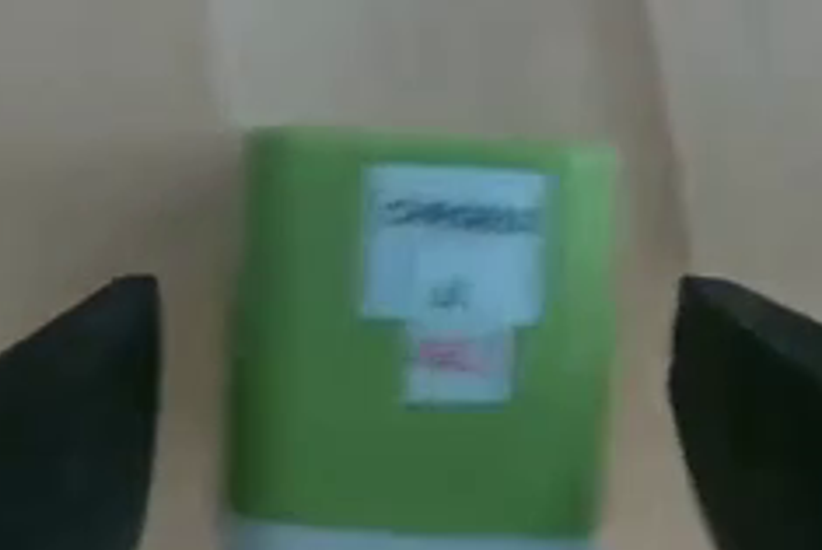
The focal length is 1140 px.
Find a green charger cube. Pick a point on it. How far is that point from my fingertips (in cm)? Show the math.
Where the fingertips would meet: at (440, 343), depth ≈ 10.9 cm
Green charger cube: at (424, 299), depth ≈ 8.4 cm
Ahead = object depth − fingertip depth = 8.4 − 10.9 = -2.5 cm
Right of the fingertips ≈ -0.4 cm
Down from the fingertips ≈ -0.7 cm
Distance = √(ahead² + right² + down²) = √((-2.5)² + (-0.4)² + (-0.7)²) = 2.6 cm
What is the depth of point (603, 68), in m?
0.115
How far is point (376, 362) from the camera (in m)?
0.084
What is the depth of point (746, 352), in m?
0.090
